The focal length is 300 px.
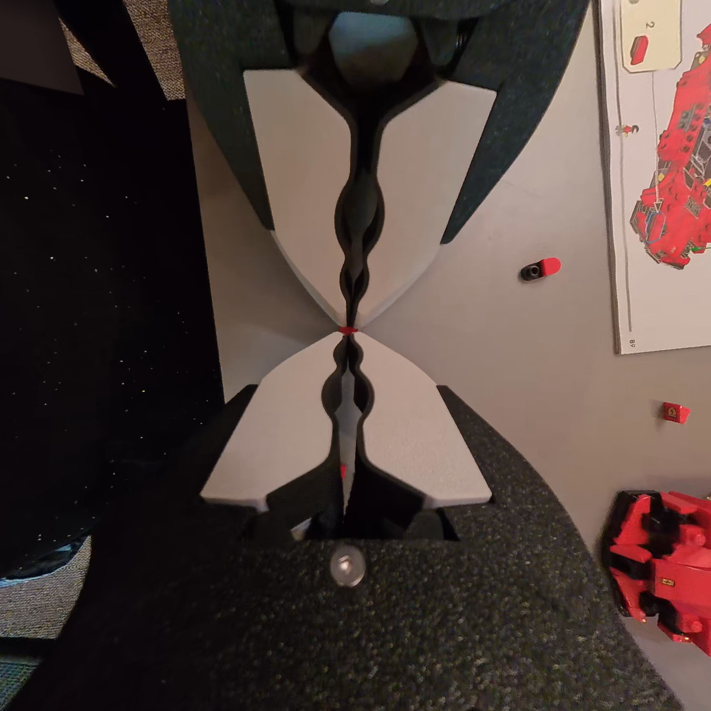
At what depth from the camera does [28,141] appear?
15.3cm

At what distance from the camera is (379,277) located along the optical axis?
11.4 cm

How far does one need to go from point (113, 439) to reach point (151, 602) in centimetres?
18.3

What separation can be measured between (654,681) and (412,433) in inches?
2.05

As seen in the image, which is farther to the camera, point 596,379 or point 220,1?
point 596,379

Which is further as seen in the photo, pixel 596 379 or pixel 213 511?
pixel 596 379

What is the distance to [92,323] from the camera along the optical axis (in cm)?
16.5

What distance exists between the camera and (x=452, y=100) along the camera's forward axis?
0.076 metres

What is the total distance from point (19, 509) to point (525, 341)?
0.292 metres

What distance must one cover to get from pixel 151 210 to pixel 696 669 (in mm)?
389

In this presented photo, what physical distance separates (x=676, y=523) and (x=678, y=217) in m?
0.147

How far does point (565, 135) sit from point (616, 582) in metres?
0.222

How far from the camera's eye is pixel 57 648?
4.3 cm

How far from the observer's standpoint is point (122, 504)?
8.62 inches

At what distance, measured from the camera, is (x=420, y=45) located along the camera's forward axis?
7.4cm

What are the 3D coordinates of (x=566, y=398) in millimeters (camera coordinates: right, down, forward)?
(107, 22, 155)

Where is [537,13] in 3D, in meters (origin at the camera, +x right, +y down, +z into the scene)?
(0.039, -0.072, 0.065)

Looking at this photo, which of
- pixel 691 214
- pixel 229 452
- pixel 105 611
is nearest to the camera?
pixel 105 611

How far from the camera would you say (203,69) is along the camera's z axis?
7.3 cm

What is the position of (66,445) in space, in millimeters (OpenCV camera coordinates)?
(-164, 52, 171)

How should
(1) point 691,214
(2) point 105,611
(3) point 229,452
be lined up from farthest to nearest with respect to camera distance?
(1) point 691,214, (3) point 229,452, (2) point 105,611

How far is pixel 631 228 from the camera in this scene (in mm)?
150

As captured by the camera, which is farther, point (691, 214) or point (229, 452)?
point (691, 214)
